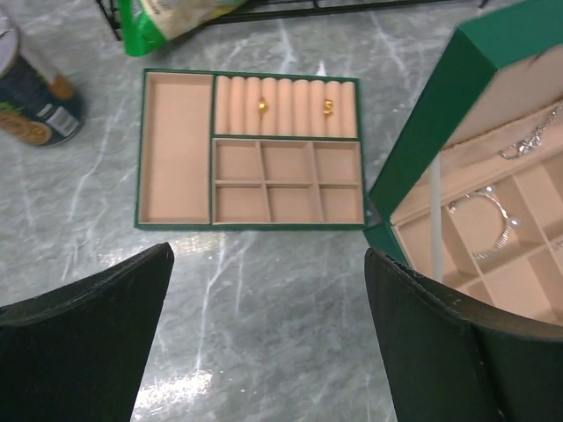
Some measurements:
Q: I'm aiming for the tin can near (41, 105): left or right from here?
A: left
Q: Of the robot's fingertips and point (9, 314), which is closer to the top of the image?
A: the robot's fingertips
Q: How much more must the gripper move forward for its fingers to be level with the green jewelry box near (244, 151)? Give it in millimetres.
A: approx. 188 mm
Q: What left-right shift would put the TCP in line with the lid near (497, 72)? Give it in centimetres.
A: 9.7 cm right
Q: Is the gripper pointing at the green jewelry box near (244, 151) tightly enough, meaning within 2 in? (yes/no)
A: no
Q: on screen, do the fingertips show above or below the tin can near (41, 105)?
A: below
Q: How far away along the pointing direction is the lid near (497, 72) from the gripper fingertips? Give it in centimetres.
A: approx. 5.8 cm
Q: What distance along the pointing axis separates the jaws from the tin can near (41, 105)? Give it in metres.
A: approx. 0.158 m
